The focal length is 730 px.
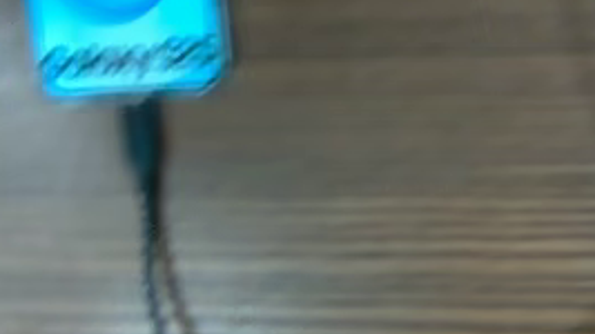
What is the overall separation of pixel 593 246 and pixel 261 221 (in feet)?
0.37

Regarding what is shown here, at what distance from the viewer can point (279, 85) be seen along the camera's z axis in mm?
245

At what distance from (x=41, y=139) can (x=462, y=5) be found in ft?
0.52

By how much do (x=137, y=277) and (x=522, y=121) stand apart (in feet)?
0.49

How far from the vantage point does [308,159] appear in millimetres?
249

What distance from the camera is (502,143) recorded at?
0.23 meters

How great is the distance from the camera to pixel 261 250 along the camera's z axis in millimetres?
260

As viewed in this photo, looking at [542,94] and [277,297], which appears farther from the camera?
[277,297]

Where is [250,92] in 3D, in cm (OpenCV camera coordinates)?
(-1.6, -2.6, 24.8)

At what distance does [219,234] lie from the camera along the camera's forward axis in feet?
0.86

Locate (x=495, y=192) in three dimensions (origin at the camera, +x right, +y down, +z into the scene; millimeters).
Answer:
(66, 8, 237)

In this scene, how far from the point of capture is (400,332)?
0.26 metres

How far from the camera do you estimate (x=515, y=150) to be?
0.23 meters

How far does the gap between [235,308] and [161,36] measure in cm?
10.1

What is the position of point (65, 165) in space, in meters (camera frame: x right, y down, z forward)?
(-0.085, 0.000, 0.271)

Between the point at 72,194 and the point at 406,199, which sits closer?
the point at 406,199

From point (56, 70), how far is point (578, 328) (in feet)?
0.66

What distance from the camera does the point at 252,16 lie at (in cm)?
24.2

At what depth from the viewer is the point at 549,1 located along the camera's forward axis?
0.22m
